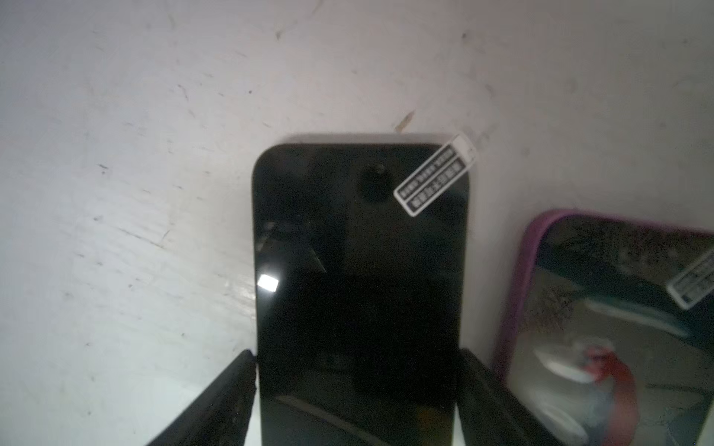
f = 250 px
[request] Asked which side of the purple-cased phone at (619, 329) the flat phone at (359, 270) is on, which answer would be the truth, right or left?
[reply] left
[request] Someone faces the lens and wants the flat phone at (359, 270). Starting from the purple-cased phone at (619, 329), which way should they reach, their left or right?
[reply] right
